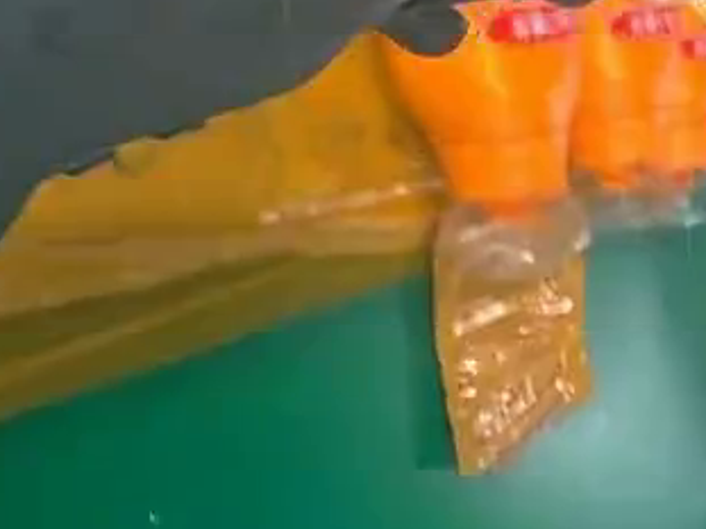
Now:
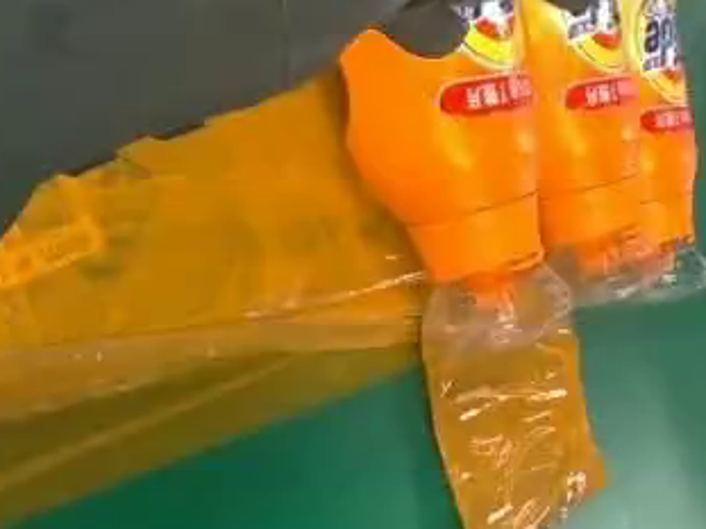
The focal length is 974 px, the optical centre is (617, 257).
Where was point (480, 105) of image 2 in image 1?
[525, 34]
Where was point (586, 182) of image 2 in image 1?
[618, 110]
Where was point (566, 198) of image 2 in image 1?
[596, 124]
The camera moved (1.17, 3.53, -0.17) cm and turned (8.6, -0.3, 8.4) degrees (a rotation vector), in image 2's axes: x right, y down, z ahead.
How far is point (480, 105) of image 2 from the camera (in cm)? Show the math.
In image 1: (525, 34)
Lens distortion: small
With the camera's turn undone = (525, 34) rotated by (-8.6, 0.3, -8.4) degrees = (512, 198)
Disparity in y = 198 - 105 = 93 px
Pixels from centre = 198 - 257 = -59 px
Depth = (focal length * move down - pixels from centre * move ahead) / disparity = (974 * 3.53 - (-59) * (-0.17)) / 93 = (3438.22 - 10.03) / 93 = 3428.19 / 93 = 36.9 cm
